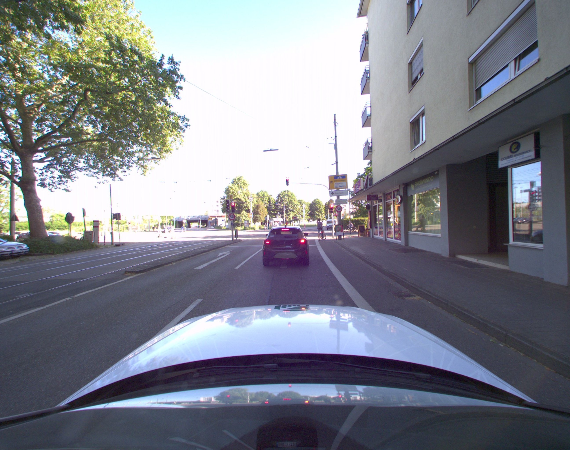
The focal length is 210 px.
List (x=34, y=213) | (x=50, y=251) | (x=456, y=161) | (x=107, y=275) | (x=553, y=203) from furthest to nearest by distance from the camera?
(x=34, y=213)
(x=50, y=251)
(x=456, y=161)
(x=107, y=275)
(x=553, y=203)

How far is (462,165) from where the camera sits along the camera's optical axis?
7297 millimetres

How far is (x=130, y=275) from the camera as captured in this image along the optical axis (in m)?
6.41

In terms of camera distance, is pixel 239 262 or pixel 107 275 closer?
pixel 107 275

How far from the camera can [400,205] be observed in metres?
11.2

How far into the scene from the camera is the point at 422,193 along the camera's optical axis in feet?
34.2

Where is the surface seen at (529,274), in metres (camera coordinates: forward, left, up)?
(4.73, -5.33, -1.11)

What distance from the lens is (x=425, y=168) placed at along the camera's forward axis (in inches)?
314

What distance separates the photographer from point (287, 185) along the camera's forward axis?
2113 centimetres

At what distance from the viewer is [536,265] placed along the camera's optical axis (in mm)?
4642

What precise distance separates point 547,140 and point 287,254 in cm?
656

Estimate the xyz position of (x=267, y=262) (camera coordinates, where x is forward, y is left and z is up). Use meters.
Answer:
(7.67, 0.75, -1.37)

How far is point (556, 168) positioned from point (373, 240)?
35.0ft

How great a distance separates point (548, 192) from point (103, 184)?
2900 cm

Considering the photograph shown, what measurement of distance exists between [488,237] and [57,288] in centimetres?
1296

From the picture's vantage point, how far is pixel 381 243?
40.0 ft

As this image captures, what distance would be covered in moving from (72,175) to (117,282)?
1850cm

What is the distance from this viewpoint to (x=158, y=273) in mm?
6708

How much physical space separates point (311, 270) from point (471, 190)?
6.10 metres

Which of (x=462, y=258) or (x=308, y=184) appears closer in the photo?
(x=462, y=258)

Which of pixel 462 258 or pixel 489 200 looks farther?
pixel 489 200

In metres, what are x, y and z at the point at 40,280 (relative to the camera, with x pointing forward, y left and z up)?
(6.32, 7.36, -1.65)

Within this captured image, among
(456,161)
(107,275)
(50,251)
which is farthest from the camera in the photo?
(50,251)
